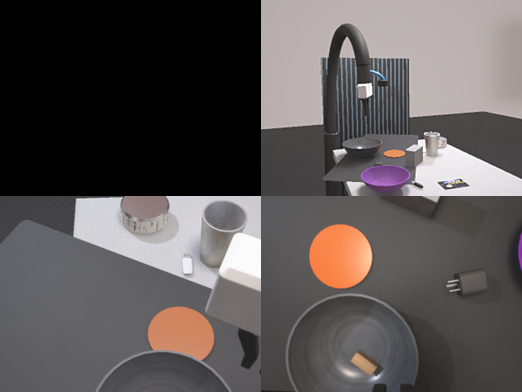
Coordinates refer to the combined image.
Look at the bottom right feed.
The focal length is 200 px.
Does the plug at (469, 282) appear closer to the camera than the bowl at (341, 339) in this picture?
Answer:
yes
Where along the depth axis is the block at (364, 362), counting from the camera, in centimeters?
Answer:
29.1
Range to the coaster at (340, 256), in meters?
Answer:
0.295
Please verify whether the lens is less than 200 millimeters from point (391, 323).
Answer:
no
